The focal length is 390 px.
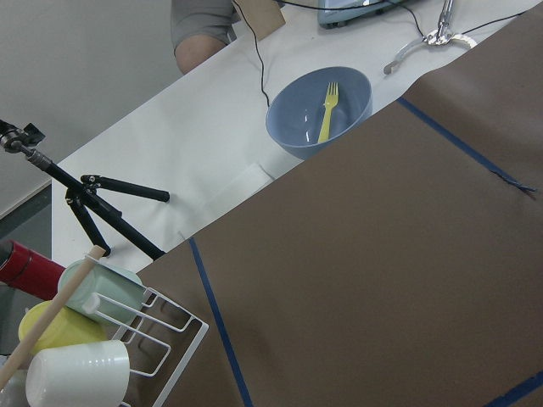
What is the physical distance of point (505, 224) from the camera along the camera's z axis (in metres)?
0.440

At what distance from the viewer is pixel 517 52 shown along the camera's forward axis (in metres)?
0.561

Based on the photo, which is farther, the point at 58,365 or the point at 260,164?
the point at 260,164

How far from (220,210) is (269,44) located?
52.0 centimetres

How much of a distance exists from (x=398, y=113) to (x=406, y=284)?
0.272 metres

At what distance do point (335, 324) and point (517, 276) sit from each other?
0.198 metres

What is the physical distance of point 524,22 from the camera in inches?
23.07

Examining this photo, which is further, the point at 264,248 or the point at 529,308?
the point at 264,248

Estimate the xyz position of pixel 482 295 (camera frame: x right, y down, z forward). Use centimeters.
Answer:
(22.0, 9.4, 41.1)

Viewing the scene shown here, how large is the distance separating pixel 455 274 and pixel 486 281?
0.102 ft

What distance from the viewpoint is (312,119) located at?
75.7 cm

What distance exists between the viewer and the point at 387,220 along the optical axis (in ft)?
1.655

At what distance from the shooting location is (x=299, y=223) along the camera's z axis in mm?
560

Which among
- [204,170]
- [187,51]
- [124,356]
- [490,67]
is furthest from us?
[187,51]

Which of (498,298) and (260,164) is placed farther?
(260,164)

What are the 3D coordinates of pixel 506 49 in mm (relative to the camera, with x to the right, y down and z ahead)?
(342, -228, 572)

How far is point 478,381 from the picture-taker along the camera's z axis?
0.372m

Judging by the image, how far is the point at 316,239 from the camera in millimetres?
533

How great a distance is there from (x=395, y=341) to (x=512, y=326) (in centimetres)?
11.3

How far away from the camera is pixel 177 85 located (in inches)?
44.79

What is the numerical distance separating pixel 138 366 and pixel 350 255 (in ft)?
1.061

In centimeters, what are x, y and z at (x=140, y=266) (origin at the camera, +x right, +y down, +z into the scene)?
(-26.2, 12.1, 78.6)

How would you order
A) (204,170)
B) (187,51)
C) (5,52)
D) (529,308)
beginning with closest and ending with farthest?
1. (529,308)
2. (204,170)
3. (187,51)
4. (5,52)
